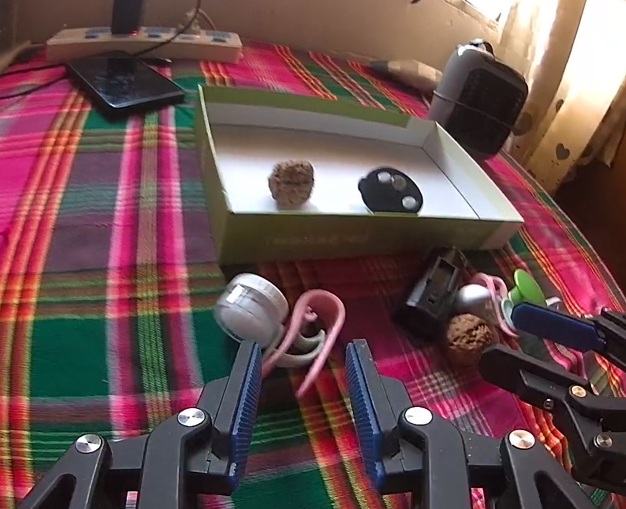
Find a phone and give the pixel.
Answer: column 125, row 85
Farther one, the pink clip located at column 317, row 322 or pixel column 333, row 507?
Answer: The pink clip located at column 317, row 322.
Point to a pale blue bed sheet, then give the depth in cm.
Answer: Not found.
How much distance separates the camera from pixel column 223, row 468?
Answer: ~6.5cm.
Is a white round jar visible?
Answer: Yep.
